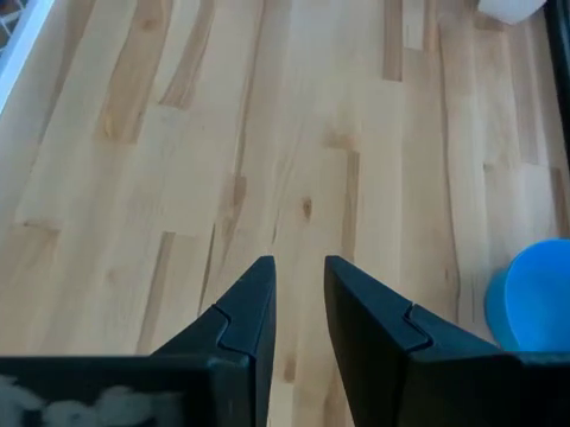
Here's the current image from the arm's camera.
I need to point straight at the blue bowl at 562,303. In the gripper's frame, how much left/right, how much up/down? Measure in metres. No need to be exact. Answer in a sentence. To center the blue bowl at 562,303 on the tool axis, the gripper moves 0.26 m to the right and 0.15 m down.
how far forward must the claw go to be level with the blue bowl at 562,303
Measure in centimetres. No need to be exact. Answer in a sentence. The forward distance from the fingertips along the approach axis to the blue bowl at 562,303 is 21 cm.
